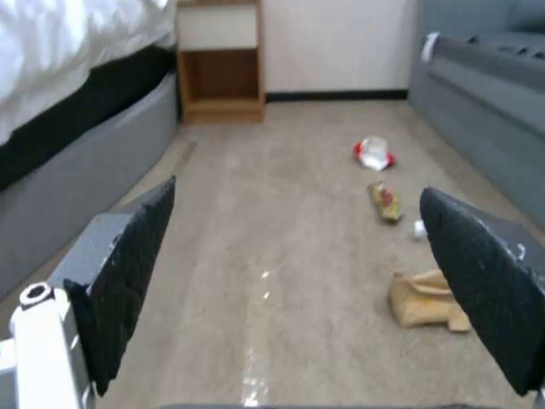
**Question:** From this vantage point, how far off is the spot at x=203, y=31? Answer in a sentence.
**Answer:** The image puts the spot at x=203, y=31 at a depth of 145.4 cm.

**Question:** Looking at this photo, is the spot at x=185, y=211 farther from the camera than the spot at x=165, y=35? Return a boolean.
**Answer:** False

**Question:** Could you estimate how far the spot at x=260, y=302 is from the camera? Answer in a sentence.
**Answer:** The spot at x=260, y=302 appears at a camera distance of 67.8 cm.

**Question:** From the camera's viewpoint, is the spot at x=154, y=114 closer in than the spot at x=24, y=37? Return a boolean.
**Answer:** False

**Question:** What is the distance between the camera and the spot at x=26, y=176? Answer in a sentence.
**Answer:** The camera sees the spot at x=26, y=176 at a depth of 72.2 cm.

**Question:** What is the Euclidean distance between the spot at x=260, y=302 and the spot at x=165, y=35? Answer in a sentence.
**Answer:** The Euclidean distance from the spot at x=260, y=302 to the spot at x=165, y=35 measures 112.3 cm.

